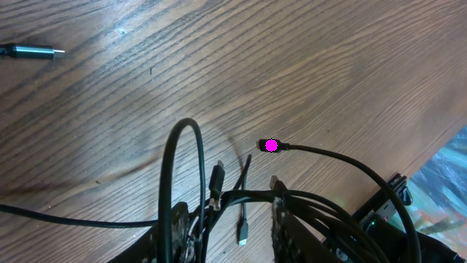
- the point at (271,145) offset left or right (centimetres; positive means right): 4.9
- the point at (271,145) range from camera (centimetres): 31.4
